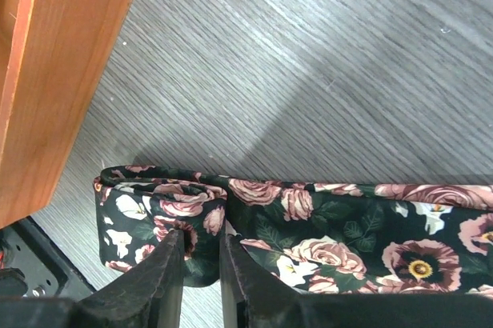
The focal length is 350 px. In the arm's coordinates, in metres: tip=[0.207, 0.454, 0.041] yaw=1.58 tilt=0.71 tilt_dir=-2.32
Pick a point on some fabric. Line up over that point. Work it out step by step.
Fabric: at (342, 238)
Going straight down, the gripper lands at: (200, 238)
Error right in the picture: about 0.055 m
Error up in the picture: about 0.009 m
Picture right, in the arm's axes = (cos(yaw), sin(yaw)) = (cos(1.58), sin(1.58)) = (-0.009, 1.000)
Picture up, in the arm's axes = (-sin(yaw), cos(yaw)) = (-1.000, -0.009)
Move = error right * picture right + error up * picture up = 0.055 * (-0.009, 1.000) + 0.009 * (-1.000, -0.009) = (-0.009, 0.055) m
Goal = tip + move = (0.207, 0.454) + (-0.009, 0.055) = (0.198, 0.509) m
Distance to move = sqrt((-0.009)^2 + 0.055^2) = 0.056 m
Already lined up (within 0.02 m)? 0.056 >= 0.02, so no
